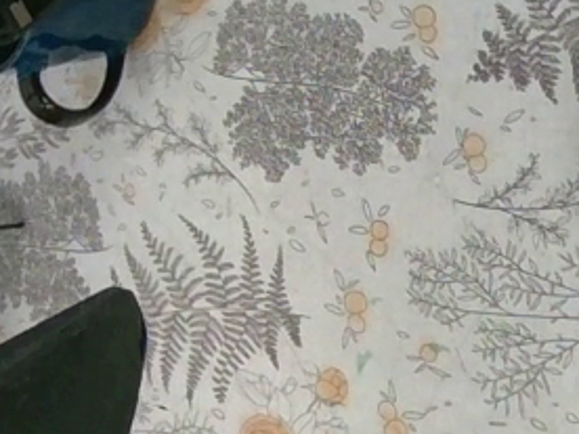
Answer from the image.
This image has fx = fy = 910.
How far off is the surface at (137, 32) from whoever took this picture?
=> It's 49.3 centimeters away.
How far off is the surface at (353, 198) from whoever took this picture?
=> It's 41.5 centimeters away.
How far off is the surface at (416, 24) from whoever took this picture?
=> It's 38.6 centimeters away.
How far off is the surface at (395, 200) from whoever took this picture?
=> It's 40.1 centimeters away.
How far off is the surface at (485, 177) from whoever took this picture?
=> It's 37.2 centimeters away.
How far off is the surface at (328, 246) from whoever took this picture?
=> It's 42.6 centimeters away.
